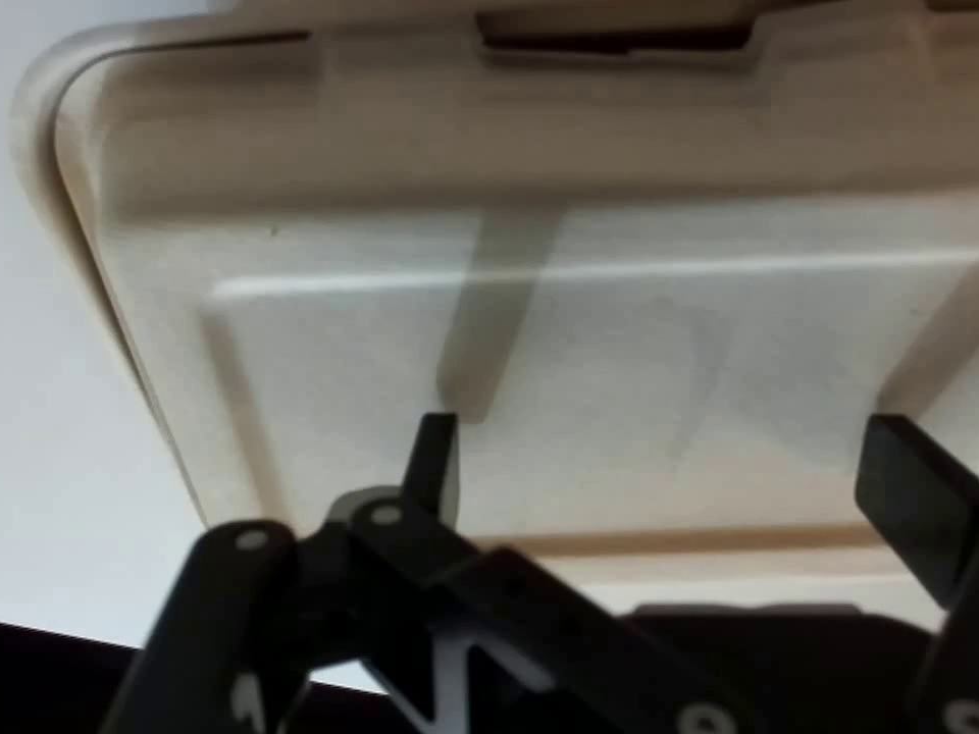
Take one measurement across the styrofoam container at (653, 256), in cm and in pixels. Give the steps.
Actual span ≈ 12.5 cm
Opposite edges: (589, 56), (599, 579)
Span in pixels = sqrt((599 - 589)^2 + (579 - 56)^2) = 523 px
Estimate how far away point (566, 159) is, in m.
0.133
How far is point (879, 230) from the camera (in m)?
0.131
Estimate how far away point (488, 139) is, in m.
0.136
